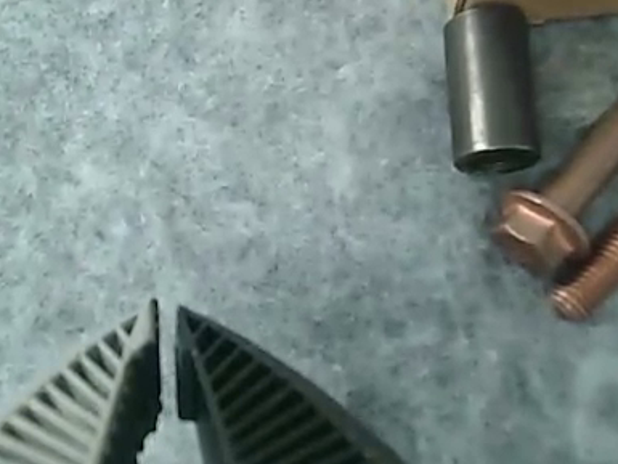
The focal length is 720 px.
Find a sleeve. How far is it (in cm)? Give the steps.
Pixel: (487, 87)
Opposite edges: (484, 2), (497, 172)
Size in the image = sqrt((497 - 484)^2 + (172 - 2)^2) = 170 px
True size: about 3.7 cm
Distance from the camera = focal length * true size / size in the image = 720 * 3.7 / 170 = 15.7 cm
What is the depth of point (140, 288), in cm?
16.4
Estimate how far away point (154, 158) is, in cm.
17.3
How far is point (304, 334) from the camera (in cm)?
15.6
